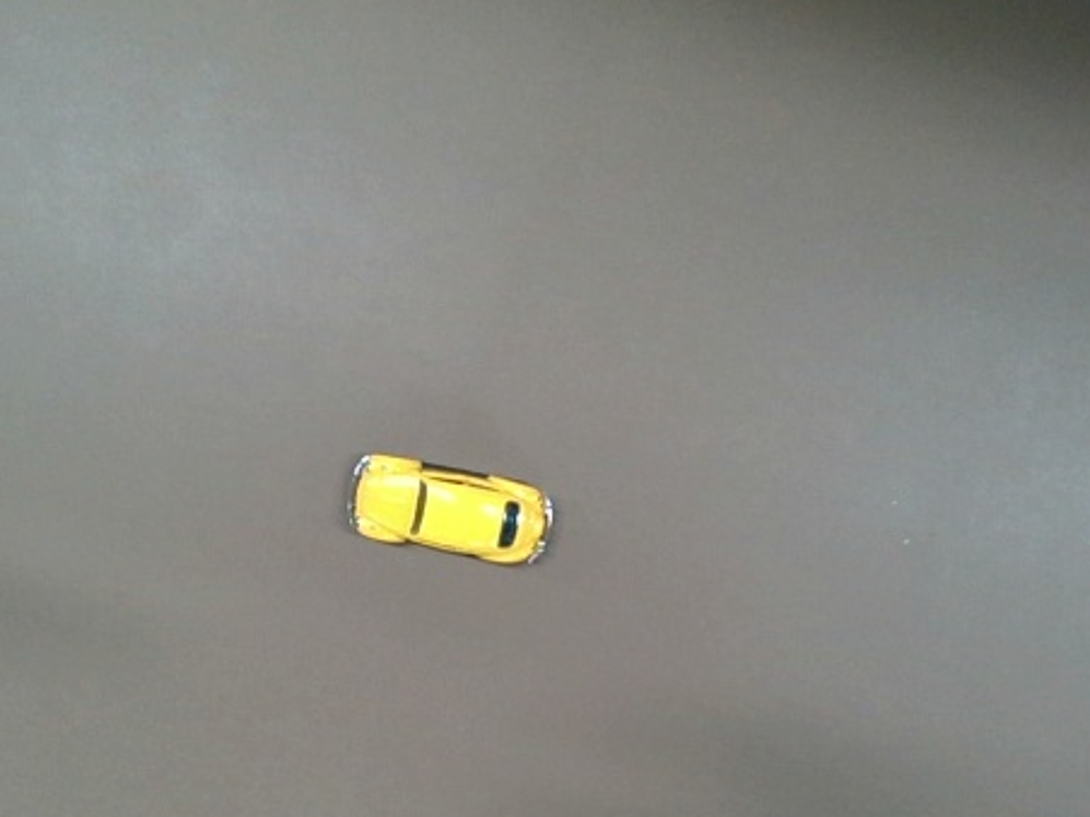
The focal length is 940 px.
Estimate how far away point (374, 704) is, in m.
0.548
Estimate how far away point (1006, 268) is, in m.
0.504
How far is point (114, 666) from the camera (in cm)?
55.2
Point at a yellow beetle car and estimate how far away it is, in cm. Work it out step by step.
Location: (447, 509)
Edge pixels: (352, 492), (551, 529)
Size in the image = sqrt((551 - 352)**2 + (529 - 492)**2) = 202 px
Physical size ~ 11.1 cm
Distance from the camera = focal length * physical size / size in the image = 940 * 11.1 / 202 = 51.7 cm
